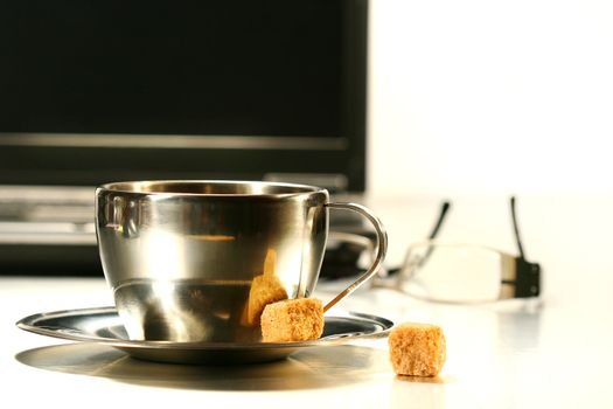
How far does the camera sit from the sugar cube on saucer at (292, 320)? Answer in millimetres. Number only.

627

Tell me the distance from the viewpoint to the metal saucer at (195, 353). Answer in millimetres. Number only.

623

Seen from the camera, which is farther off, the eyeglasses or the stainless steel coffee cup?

eyeglasses

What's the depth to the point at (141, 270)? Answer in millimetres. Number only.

637

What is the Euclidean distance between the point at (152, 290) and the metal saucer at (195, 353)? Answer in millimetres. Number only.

29

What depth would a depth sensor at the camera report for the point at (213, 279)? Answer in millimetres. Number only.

631

